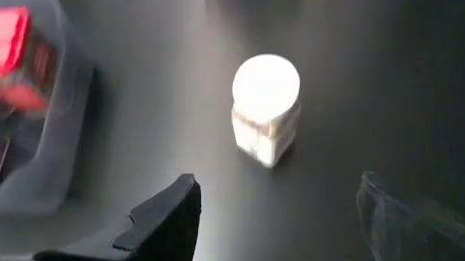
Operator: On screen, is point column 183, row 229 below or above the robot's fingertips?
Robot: below
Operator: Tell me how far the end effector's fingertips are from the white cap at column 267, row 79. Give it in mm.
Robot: 119 mm
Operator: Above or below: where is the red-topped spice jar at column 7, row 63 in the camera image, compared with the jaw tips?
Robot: above
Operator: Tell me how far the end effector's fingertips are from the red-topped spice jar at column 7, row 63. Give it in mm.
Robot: 267 mm
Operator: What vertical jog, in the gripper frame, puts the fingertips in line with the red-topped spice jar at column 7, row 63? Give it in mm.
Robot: up 24 mm
